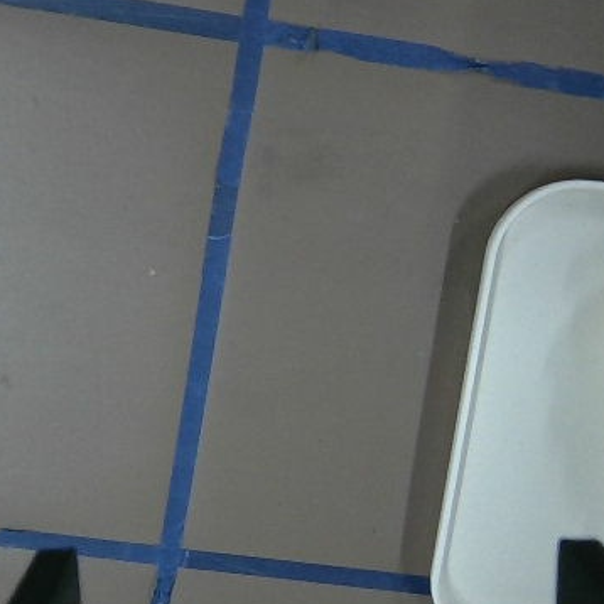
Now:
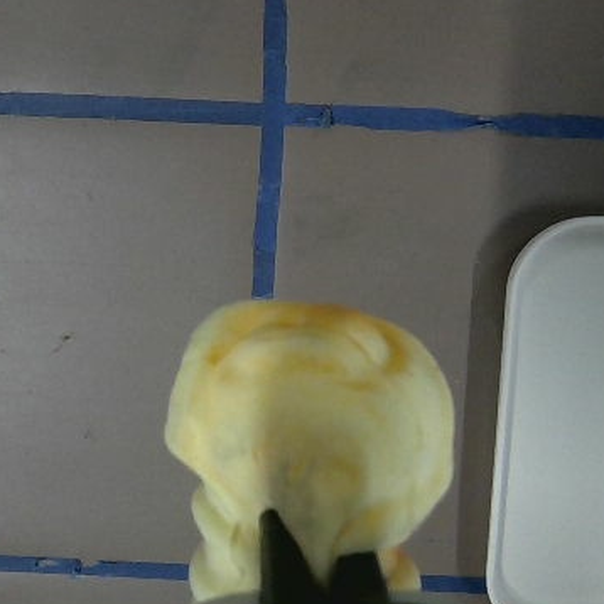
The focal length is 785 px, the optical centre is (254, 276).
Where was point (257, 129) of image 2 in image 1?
[233, 45]
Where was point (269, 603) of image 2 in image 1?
on the gripper
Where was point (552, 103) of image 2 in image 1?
[554, 54]
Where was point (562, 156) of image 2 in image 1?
[559, 113]
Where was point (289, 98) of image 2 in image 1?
[272, 15]
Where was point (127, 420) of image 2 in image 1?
[51, 367]
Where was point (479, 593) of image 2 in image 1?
[422, 594]
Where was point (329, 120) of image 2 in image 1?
[314, 45]
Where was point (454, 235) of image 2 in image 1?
[436, 189]
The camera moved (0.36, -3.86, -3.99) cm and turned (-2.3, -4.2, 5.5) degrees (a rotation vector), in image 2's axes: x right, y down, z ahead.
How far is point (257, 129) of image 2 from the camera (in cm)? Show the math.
Same point in image 1: (233, 45)
Lens distortion: small
Corrected for the turn = (233, 45) rotated by (2.3, 4.2, -5.5) degrees = (267, 11)
Shift in y = 11 − 129 = -118 px
Pixels from centre = 11 − 276 = -265 px
Depth = (focal length × move down − pixels from centre × move ahead) / shift = (785 × (-3.86) − (-265) × (-3.99)) / (-118) = (-3030.1 − 1057.35) / (-118) = -4087.45 / (-118) = 34.6 cm
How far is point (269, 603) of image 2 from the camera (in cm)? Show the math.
Same point in image 1: it moves with the camera, so can't triangulate
Depth ≈ 12.1 cm
